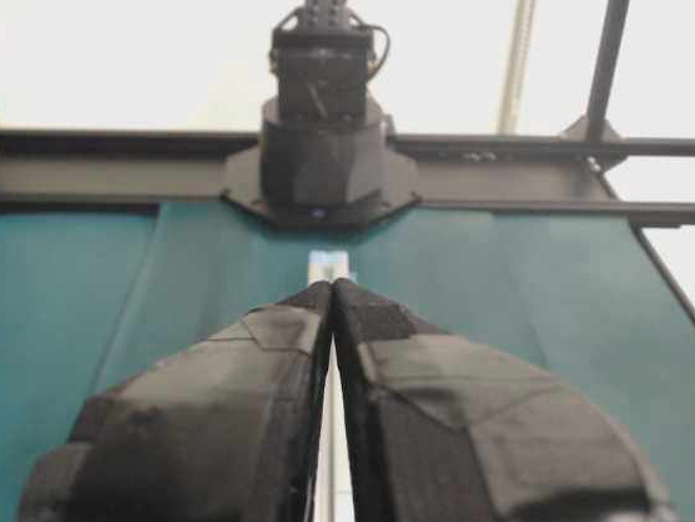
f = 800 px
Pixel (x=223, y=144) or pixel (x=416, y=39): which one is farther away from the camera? pixel (x=416, y=39)
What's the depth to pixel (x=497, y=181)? 65 cm
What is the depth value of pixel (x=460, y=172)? 67 cm
